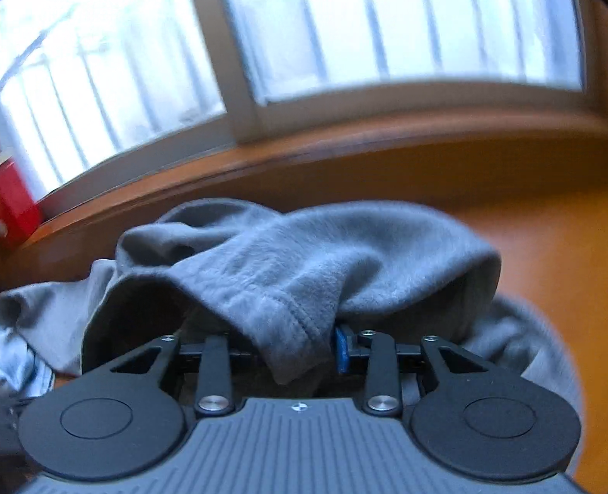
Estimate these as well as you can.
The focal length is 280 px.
Of the point at (215, 363) and the point at (496, 133), the one with the larger depth is the point at (496, 133).
Of the point at (304, 178) and the point at (97, 156), the one with the larger depth is the point at (97, 156).
Of the point at (511, 203) and the point at (81, 136), the one with the larger depth is the point at (81, 136).
The distance from the camera to the point at (292, 75) is 0.41m.
The segment joining the point at (511, 203) and the point at (292, 75) has a length of 0.38m.
A straight line from the point at (215, 363) to the point at (304, 178) would be 0.30m long.
The straight-line distance between the point at (496, 133) and the point at (97, 156) is 0.78m.
